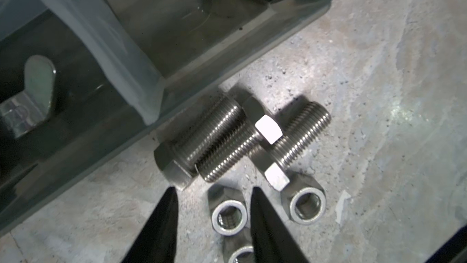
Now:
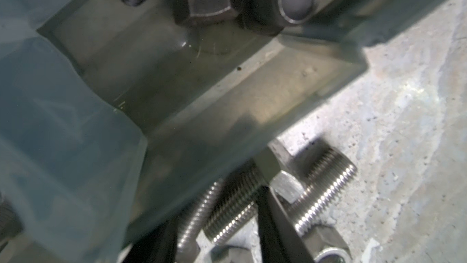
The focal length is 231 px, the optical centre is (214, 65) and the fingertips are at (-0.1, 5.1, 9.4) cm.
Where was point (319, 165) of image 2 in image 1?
[301, 113]
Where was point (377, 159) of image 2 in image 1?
[348, 118]
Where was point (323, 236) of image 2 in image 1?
[303, 179]
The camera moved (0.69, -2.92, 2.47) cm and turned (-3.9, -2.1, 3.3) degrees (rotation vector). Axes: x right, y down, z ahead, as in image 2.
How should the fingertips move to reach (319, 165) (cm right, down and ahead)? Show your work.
In image 1: (301, 113)
Lens distortion: small
Corrected for the turn = (301, 113) rotated by (3.9, 2.1, -3.3) degrees = (312, 92)
Parallax in y = 92 - 165 = -73 px
Pixels from centre = 92 - 65 = 27 px
Depth = (focal length * move down - pixels from centre * move ahead) / parallax = (231 * (-2.92) - 27 * 2.47) / (-73) = (-674.52 - 66.69) / (-73) = -741.21 / (-73) = 10.2 cm
Right of the camera ≈ 4.7 cm
Down from the camera ≈ 4.1 cm
From the fingertips = (right, down, depth) - fingertips = (4.7, 4.1, 10.2) - (-0.1, 5.1, 9.4) = (4.8, -1.0, 0.8) cm
Between the fingers? maybe
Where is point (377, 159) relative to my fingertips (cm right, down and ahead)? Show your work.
In image 1: (348, 118)
Lens distortion: small
Corrected for the turn = (348, 118) rotated by (3.9, 2.1, -3.3) degrees = (360, 95)
Parallax in y = 95 - 159 = -64 px
Pixels from centre = 95 - 65 = 30 px
Depth = (focal length * move down - pixels from centre * move ahead) / parallax = (231 * (-2.92) - 30 * 2.47) / (-64) = (-674.52 - 74.1) / (-64) = -748.62 / (-64) = 11.7 cm
Right of the camera ≈ 8.3 cm
Down from the camera ≈ 4.5 cm
From the fingertips = (right, down, depth) - fingertips = (8.3, 4.5, 11.7) - (-0.1, 5.1, 9.4) = (8.4, -0.6, 2.3) cm
Between the fingers? no
